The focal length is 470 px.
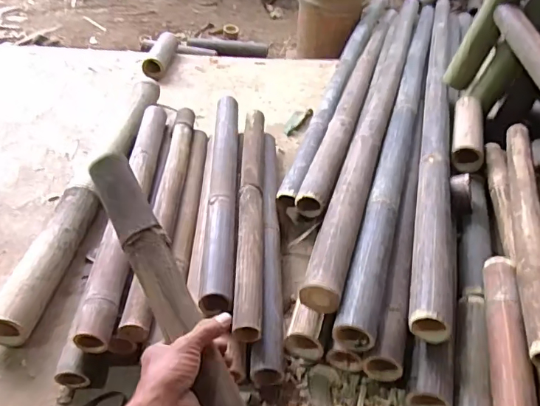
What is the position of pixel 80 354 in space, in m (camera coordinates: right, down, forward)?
(-0.286, 0.230, 0.725)

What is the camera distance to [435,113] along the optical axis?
3.762 feet

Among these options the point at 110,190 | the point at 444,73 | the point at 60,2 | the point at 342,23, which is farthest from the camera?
the point at 60,2

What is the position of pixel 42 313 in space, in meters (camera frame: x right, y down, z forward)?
(-0.385, 0.187, 0.812)

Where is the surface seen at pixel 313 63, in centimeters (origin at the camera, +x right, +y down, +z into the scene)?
(15.4, -49.6, 166.1)

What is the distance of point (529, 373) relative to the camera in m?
0.658

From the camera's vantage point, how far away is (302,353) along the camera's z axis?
78.2 centimetres

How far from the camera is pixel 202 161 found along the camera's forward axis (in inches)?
44.59

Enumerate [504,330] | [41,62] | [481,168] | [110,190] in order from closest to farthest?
[110,190], [504,330], [481,168], [41,62]

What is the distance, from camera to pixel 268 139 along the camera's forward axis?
3.842 feet

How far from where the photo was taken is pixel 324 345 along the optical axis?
0.747 metres

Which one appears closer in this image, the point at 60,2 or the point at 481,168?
the point at 481,168

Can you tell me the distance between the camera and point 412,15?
1.737 meters

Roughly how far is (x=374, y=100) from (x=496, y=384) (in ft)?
2.408

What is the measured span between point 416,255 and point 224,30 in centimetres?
187.0

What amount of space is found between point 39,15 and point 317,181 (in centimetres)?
206.4

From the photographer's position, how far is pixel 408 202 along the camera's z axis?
95.2 centimetres

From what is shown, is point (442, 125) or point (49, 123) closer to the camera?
point (442, 125)

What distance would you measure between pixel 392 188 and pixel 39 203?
2.522 ft

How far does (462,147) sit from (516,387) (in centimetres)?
55.8

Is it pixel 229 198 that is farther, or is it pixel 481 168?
pixel 481 168

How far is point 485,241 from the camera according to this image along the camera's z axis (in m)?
0.898

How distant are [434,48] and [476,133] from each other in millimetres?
537
